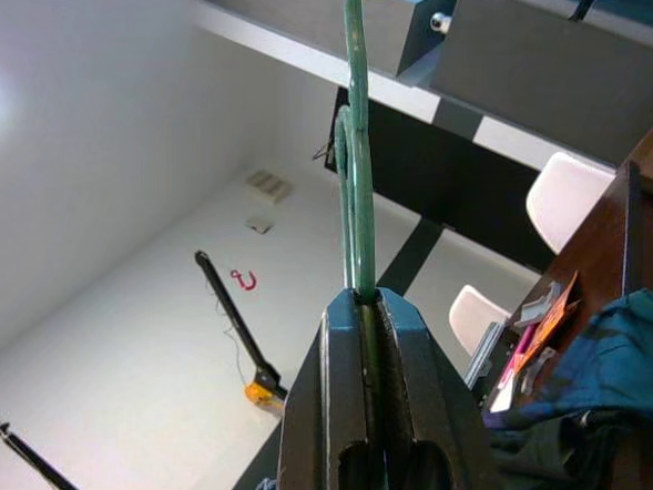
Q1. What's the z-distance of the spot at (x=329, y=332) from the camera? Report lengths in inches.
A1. 3.3 inches.

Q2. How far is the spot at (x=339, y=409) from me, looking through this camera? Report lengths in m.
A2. 0.070 metres.

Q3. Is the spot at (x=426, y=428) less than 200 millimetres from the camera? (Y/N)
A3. Y.

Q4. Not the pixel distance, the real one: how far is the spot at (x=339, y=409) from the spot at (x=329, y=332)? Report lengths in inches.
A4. 0.7 inches.

